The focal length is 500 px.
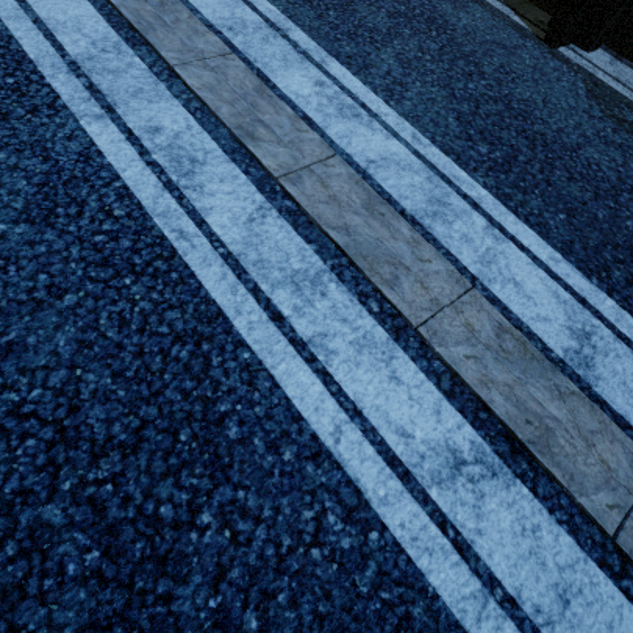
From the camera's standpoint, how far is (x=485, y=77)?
15.1 ft

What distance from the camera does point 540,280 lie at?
3308 mm

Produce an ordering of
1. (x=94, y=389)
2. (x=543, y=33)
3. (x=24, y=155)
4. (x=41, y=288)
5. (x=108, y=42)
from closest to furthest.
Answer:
(x=94, y=389) → (x=41, y=288) → (x=24, y=155) → (x=108, y=42) → (x=543, y=33)

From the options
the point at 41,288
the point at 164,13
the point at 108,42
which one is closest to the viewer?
the point at 41,288

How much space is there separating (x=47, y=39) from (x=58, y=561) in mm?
3244

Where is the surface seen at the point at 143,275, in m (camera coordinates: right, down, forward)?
(-0.88, -0.21, 2.45)

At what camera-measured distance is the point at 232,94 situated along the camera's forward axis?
3.37 meters

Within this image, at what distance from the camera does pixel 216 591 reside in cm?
190

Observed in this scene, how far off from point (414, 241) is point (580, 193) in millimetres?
1741

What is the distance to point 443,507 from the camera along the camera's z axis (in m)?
2.34

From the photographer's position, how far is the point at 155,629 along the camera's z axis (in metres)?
1.79

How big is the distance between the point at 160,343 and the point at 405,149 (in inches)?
93.0

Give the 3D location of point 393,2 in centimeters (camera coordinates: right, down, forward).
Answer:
(79, -326, 495)

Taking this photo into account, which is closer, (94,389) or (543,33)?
(94,389)

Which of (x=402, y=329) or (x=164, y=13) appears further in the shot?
(x=164, y=13)

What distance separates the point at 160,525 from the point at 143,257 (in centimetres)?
127

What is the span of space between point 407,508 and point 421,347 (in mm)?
839

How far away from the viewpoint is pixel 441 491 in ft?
7.78

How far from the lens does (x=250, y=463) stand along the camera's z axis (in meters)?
2.16

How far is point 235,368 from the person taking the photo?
2.36 m

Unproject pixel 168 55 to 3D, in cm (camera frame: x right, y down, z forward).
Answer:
(-109, -192, 340)

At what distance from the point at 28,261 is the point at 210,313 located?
2.99 ft
